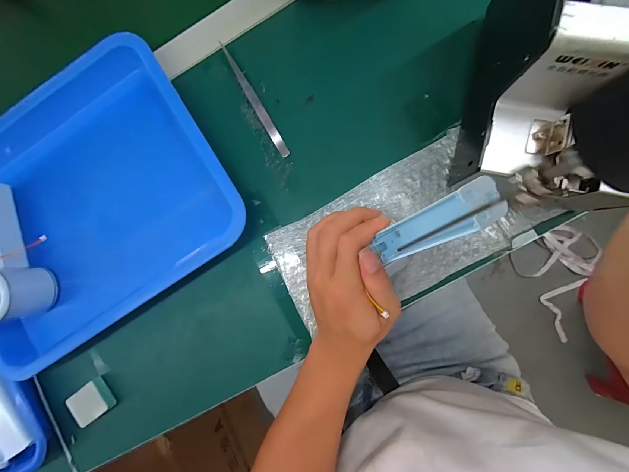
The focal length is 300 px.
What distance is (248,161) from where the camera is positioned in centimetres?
33.4

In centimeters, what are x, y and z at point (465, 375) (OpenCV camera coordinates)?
(20.3, 18.7, 40.2)

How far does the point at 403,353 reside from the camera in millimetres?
442

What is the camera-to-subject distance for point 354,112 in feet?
1.093

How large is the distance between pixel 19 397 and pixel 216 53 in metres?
0.438

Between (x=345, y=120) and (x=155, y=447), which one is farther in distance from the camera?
(x=155, y=447)

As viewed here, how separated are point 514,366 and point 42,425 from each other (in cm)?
61.1

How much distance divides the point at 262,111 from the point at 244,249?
0.493ft

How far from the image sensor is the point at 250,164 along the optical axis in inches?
13.14

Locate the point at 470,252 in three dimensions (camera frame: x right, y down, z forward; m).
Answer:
(0.155, 0.017, 0.299)

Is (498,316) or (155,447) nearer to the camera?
(155,447)

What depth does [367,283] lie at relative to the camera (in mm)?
230

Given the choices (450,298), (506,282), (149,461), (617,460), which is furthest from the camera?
(506,282)

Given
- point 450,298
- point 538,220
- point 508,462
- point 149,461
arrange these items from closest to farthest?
point 508,462 → point 538,220 → point 450,298 → point 149,461

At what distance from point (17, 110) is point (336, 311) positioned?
1.418 ft

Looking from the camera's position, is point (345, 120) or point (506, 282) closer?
point (345, 120)

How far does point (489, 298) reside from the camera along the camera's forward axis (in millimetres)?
986

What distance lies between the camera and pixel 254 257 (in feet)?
1.065

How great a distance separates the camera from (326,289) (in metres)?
0.245

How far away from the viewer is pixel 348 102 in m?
0.333

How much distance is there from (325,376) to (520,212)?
0.245 meters

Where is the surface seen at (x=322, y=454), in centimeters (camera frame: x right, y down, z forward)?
(0.8, 20.8, 28.6)

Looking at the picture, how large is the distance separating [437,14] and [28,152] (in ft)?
1.611
